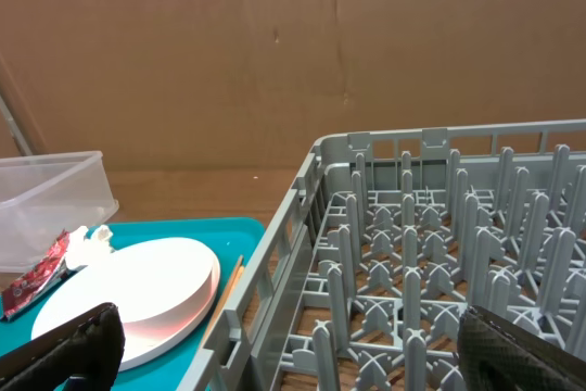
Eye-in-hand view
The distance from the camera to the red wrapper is 41.5 centimetres.
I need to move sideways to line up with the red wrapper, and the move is 29.9 centimetres to the left.
